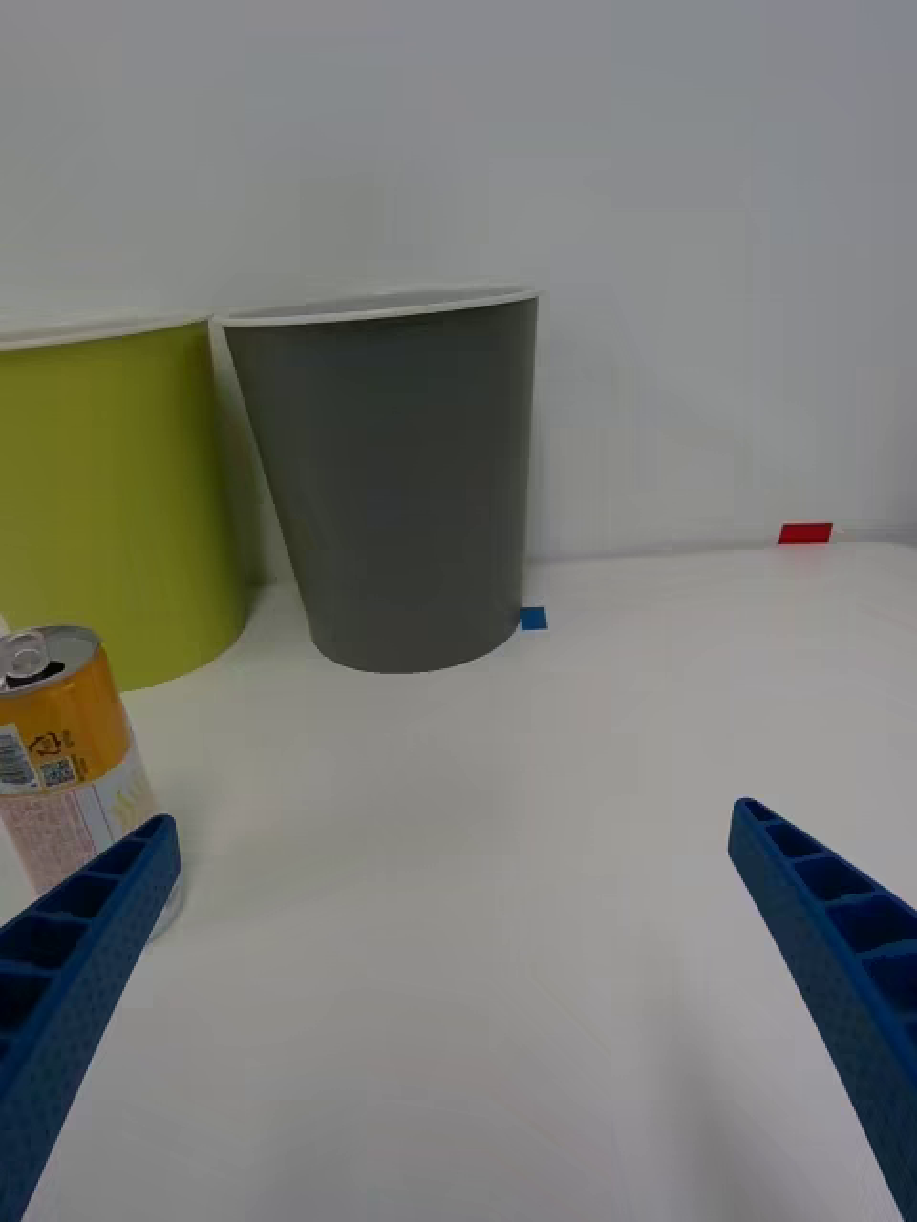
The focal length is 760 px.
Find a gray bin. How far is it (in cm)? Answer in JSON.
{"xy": [396, 468], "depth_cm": 43.1}
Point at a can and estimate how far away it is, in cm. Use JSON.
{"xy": [71, 770], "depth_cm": 27.2}
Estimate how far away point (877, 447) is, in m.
0.619
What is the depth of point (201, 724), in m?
0.467
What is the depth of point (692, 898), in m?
0.315
